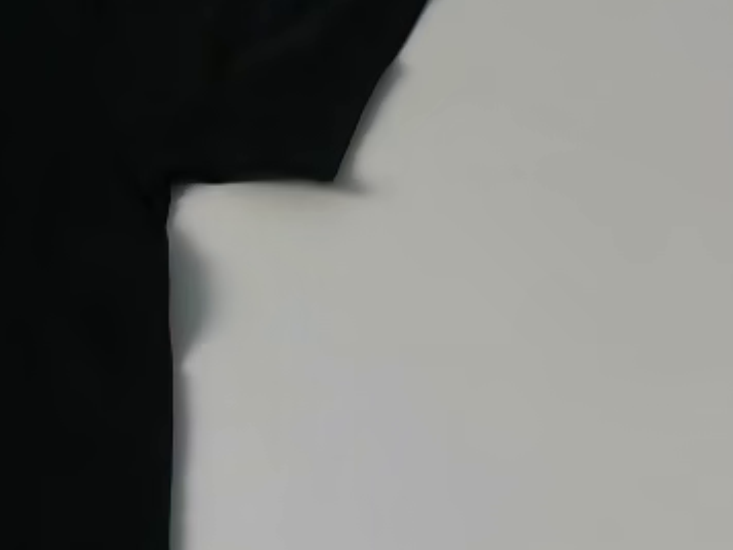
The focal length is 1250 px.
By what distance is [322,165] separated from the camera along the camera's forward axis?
1.787 ft

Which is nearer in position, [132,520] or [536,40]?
[132,520]

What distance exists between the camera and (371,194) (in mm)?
537

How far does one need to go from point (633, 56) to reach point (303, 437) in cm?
26.6

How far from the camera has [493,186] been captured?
1.781 ft

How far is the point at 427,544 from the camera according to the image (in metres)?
0.431

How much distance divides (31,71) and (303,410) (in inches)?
8.64

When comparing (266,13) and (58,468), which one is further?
(266,13)

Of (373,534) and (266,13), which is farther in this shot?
(266,13)

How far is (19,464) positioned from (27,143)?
16.1cm

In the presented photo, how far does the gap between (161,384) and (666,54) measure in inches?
11.69

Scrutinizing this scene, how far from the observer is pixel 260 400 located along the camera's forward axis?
469mm

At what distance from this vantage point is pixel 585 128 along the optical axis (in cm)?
56.7

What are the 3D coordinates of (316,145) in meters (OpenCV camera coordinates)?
(-0.022, -0.057, 0.553)

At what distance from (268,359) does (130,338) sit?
5.2 centimetres

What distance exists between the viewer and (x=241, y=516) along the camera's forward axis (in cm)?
43.8

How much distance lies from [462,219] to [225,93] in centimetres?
12.6

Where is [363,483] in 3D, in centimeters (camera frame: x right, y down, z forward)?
(-0.1, 7.4, 44.7)

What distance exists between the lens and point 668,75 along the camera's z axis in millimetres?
594

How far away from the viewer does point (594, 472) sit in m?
0.450

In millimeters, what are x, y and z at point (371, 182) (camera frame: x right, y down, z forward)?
(2, -40, 542)
